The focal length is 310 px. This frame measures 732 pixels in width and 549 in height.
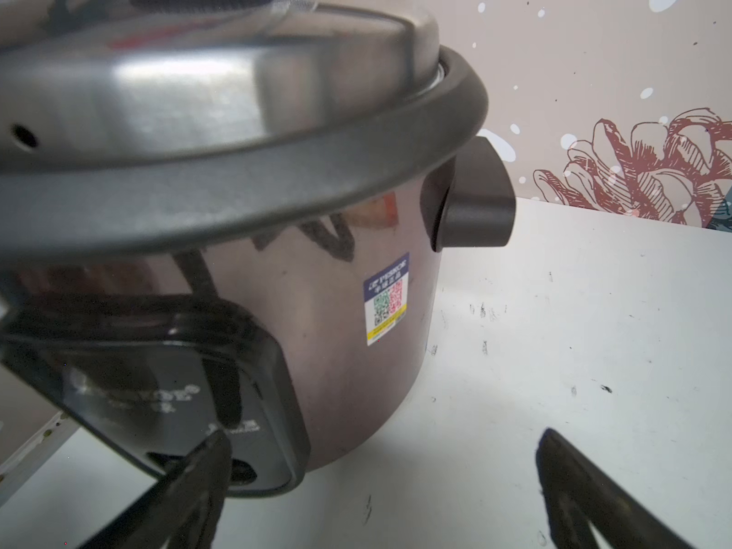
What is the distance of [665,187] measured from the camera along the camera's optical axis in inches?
14.59

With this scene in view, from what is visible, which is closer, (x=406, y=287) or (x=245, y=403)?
(x=245, y=403)

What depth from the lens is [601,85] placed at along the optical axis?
341 mm

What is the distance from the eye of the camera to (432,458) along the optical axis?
0.183 m

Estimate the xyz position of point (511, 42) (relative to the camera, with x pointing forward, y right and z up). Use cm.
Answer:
(35.0, 17.2, 25.6)

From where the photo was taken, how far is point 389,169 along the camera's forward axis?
0.067 metres

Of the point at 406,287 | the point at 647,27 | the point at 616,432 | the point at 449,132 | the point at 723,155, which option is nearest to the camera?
the point at 449,132

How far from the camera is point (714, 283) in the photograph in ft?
0.922

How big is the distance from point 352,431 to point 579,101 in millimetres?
430

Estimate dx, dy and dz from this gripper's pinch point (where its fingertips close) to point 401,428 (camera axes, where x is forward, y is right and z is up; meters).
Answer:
(0.100, 0.018, -0.043)

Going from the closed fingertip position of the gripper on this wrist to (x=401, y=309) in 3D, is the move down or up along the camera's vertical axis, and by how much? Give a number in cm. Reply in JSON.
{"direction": "up", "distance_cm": 3.7}

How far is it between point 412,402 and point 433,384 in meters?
0.021

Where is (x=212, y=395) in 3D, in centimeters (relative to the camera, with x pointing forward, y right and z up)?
(8.7, -4.2, -3.1)

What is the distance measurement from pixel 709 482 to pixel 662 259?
0.726 ft

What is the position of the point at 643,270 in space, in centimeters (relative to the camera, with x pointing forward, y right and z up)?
(29.6, 28.0, 0.4)

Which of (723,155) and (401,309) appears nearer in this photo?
(401,309)

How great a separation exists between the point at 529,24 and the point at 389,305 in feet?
1.307

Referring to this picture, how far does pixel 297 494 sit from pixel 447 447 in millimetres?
90

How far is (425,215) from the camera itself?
0.104 meters

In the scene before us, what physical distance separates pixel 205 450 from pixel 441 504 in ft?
0.451

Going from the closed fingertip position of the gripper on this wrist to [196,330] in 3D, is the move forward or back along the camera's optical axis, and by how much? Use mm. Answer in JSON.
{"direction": "back", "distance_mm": 19}

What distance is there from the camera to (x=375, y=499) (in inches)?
6.71

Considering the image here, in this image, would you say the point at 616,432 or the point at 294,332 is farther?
the point at 616,432

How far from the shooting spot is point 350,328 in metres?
0.101

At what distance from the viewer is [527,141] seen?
1.310ft

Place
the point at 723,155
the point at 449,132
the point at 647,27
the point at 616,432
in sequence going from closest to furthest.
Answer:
the point at 449,132
the point at 616,432
the point at 647,27
the point at 723,155

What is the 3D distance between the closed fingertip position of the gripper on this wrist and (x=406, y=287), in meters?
0.048
